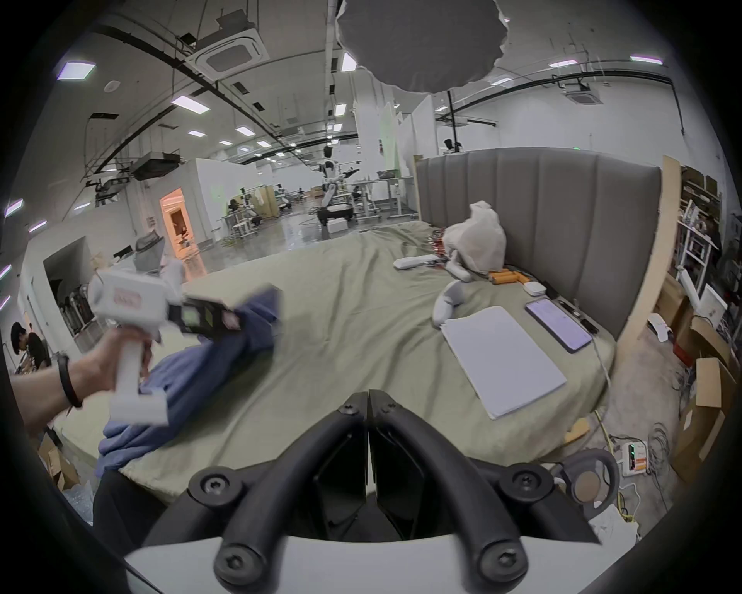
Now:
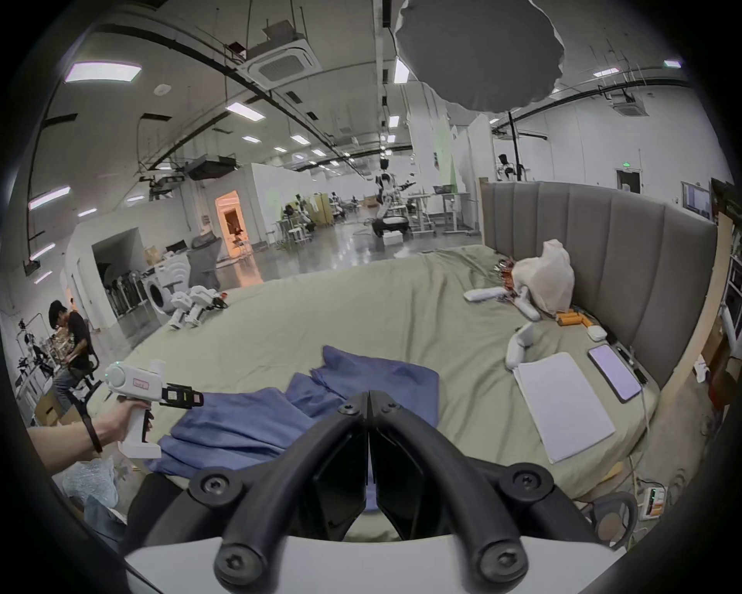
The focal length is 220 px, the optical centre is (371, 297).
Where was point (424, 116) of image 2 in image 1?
[370, 104]
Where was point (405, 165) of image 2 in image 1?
[351, 153]
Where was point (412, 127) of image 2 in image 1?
[358, 115]
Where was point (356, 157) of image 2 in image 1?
[302, 148]
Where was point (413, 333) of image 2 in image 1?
[339, 302]
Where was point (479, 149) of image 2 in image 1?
[423, 134]
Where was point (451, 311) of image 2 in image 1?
[380, 279]
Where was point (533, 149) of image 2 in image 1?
[482, 135]
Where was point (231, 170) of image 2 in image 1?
[175, 167]
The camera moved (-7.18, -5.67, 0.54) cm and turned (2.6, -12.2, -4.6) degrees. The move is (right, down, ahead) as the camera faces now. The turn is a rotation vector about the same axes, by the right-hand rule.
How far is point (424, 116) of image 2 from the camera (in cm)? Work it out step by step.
Same point in image 1: (370, 104)
Lens distortion: too large to triangulate
Depth ≈ 446.1 cm
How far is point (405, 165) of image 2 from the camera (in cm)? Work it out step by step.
Same point in image 1: (351, 153)
Lens distortion: too large to triangulate
Depth ≈ 629.8 cm
